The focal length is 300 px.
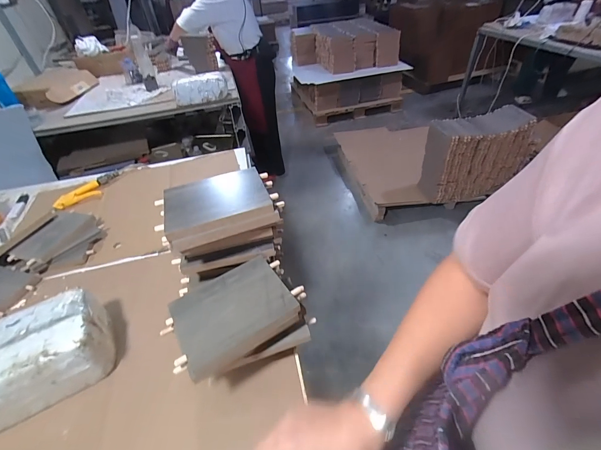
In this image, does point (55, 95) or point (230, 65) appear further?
point (230, 65)

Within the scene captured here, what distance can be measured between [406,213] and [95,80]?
2318mm

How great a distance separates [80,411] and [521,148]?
2313mm

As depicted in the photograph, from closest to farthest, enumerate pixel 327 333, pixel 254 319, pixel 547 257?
pixel 547 257 → pixel 254 319 → pixel 327 333

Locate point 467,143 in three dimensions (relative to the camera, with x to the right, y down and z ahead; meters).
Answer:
(0.963, -0.472, 1.714)

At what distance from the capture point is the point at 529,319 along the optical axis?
0.181 metres

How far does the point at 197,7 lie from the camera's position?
1.817m

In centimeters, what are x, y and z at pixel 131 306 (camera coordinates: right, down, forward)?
(-38.9, 18.9, 68.7)

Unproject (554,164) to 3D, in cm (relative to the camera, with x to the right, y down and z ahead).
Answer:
(19.0, -4.5, 22.3)

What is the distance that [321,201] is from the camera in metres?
2.179

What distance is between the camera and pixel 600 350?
0.490 feet

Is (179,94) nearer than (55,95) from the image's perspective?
Yes

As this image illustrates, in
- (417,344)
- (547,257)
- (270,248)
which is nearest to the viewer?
(547,257)

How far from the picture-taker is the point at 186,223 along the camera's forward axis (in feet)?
1.374

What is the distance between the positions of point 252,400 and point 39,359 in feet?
0.964

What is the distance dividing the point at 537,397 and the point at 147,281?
0.725 metres

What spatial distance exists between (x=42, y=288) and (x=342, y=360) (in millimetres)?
1004

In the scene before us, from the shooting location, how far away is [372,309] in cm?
150.5

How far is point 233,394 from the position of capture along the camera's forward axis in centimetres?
45.1

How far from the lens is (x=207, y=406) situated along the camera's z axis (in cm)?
44.4

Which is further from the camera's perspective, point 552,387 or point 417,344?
point 417,344

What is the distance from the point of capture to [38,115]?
4.890ft

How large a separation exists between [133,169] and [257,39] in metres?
1.503
